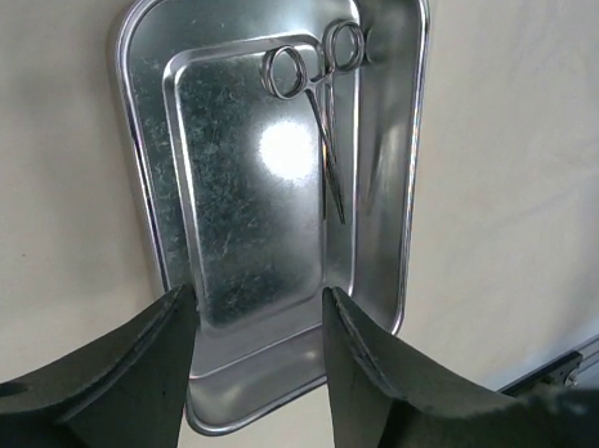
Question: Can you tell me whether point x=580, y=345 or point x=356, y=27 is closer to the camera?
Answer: point x=356, y=27

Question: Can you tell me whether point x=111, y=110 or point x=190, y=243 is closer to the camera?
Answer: point x=111, y=110

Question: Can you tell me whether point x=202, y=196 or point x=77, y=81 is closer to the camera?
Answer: point x=77, y=81

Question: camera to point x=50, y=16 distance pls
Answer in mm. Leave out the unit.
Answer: 200

